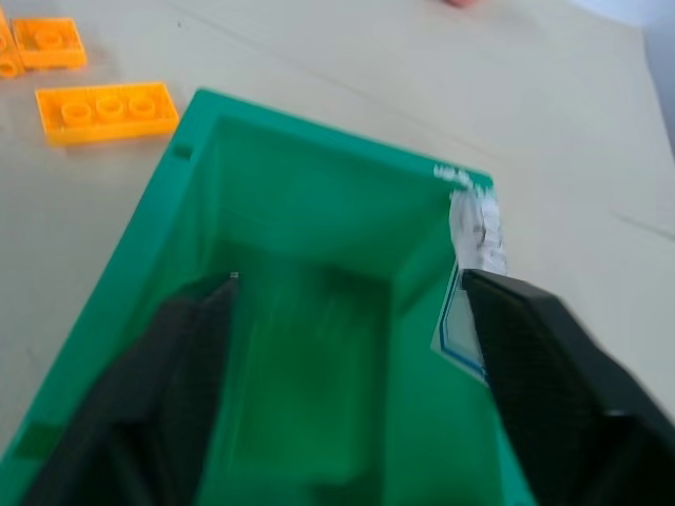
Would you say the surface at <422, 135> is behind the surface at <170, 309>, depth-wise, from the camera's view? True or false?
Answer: True
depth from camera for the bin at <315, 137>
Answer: 5.9 in
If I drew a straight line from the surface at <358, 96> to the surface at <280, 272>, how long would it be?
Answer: 6.6 in
